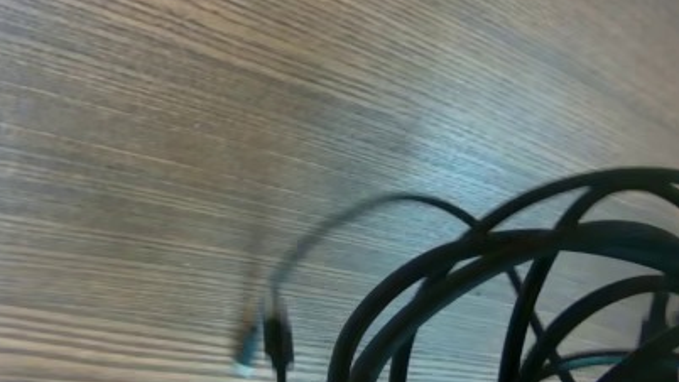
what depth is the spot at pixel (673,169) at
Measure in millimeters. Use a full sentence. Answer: Looking through the camera, the spot at pixel (673,169) is about 350 mm away.
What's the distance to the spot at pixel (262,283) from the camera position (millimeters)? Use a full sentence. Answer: In camera coordinates, the spot at pixel (262,283) has a depth of 262 mm.
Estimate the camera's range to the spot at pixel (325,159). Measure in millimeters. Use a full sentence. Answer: The distance from the camera to the spot at pixel (325,159) is 252 mm.
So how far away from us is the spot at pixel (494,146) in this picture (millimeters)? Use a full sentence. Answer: The spot at pixel (494,146) sits 288 mm from the camera.
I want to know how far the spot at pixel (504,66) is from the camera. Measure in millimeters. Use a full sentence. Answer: Seen from the camera, the spot at pixel (504,66) lies at a depth of 274 mm.
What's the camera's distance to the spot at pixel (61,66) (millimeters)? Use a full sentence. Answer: The camera's distance to the spot at pixel (61,66) comes out to 201 mm.
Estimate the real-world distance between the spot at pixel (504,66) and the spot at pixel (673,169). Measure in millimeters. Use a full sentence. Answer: The spot at pixel (504,66) and the spot at pixel (673,169) are 163 mm apart.
